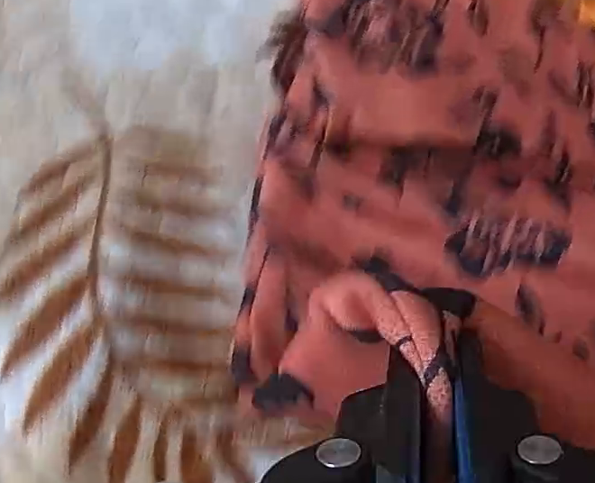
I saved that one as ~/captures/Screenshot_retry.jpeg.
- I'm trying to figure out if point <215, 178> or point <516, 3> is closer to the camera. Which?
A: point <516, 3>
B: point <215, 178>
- B
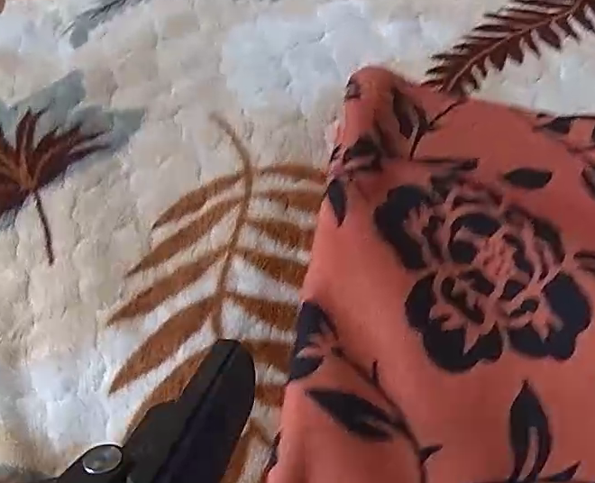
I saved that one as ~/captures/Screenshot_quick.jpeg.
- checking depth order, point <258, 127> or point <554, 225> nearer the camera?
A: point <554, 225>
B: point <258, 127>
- A
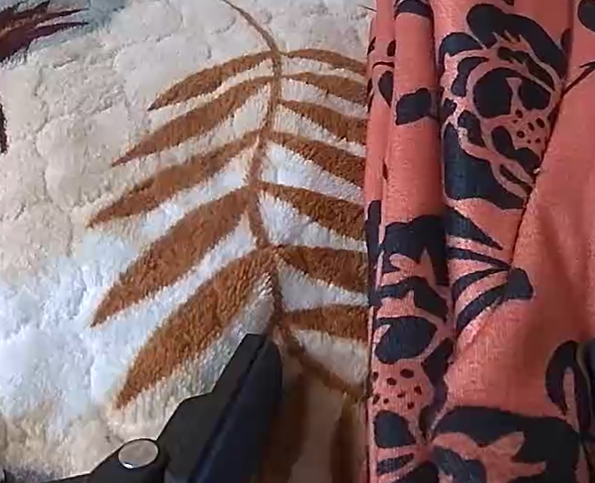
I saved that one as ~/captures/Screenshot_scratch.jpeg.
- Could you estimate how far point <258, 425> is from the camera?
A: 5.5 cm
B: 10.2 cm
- B
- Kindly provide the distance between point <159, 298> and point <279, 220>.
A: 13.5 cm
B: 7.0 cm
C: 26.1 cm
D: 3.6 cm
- D
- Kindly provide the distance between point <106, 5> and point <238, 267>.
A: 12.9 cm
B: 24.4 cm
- A
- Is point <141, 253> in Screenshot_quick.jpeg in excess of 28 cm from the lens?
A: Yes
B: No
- B
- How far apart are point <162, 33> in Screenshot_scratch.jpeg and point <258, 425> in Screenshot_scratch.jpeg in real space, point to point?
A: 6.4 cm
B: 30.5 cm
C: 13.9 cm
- C
